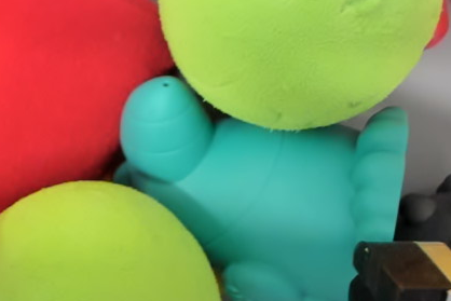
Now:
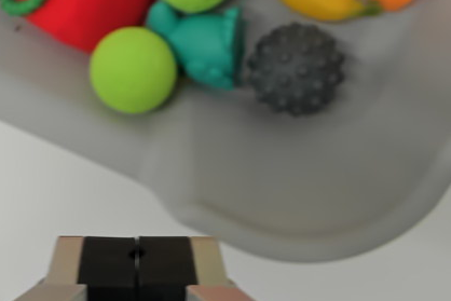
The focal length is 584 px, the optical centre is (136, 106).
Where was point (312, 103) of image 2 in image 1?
out of view
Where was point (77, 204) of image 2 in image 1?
out of view
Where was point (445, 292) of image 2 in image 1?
out of view
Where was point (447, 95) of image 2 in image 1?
out of view
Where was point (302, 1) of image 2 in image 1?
out of view
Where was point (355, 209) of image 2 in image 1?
out of view
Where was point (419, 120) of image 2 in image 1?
out of view
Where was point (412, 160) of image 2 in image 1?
out of view
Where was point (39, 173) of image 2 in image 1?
out of view
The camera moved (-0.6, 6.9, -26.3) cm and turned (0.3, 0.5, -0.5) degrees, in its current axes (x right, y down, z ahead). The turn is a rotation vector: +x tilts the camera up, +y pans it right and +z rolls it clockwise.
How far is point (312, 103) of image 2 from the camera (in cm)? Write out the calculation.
In image 1: out of view, so can't triangulate
Depth: about 37.9 cm
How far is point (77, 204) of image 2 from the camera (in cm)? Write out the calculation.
In image 1: out of view, so can't triangulate
Depth: about 47.5 cm
